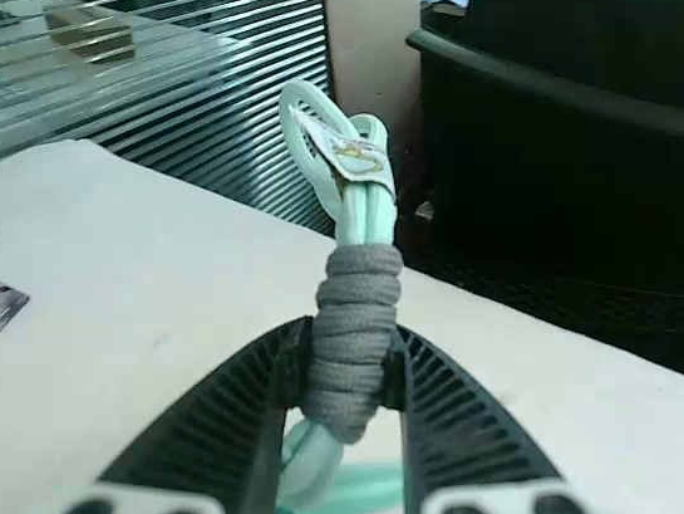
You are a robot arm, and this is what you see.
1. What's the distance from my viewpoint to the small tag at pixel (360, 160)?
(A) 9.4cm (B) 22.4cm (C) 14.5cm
C
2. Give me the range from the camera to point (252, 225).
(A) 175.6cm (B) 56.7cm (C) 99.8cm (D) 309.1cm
B
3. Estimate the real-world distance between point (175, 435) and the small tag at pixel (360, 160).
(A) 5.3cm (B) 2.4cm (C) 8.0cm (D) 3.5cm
C
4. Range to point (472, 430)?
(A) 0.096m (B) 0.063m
A
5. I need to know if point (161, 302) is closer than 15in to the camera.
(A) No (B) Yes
A
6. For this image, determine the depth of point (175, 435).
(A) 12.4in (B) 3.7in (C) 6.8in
B
